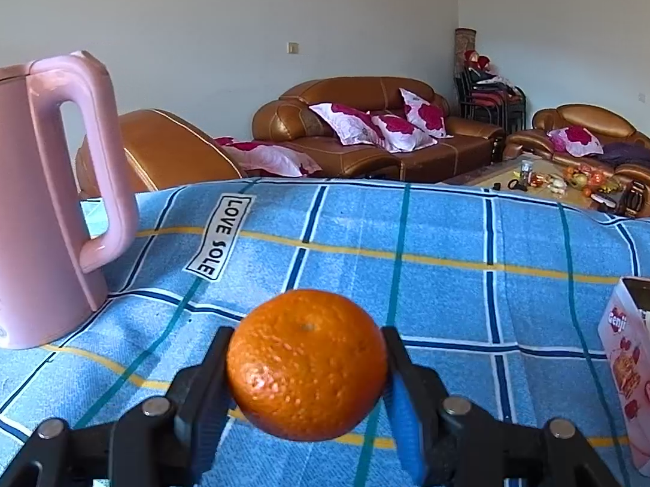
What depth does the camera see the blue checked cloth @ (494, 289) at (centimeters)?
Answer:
about 26.5 centimetres
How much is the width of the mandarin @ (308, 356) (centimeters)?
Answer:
about 4.3 centimetres
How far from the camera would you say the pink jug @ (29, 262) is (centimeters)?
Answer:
about 21.8 centimetres
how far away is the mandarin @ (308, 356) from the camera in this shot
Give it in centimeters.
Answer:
about 8.7 centimetres
